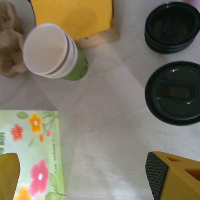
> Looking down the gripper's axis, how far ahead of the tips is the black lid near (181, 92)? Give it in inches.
5.1 in.
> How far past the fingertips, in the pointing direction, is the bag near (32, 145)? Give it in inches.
6.8 in.
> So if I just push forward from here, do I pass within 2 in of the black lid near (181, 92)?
Nope.
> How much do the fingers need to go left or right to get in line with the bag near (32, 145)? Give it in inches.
3.7 in to the left.
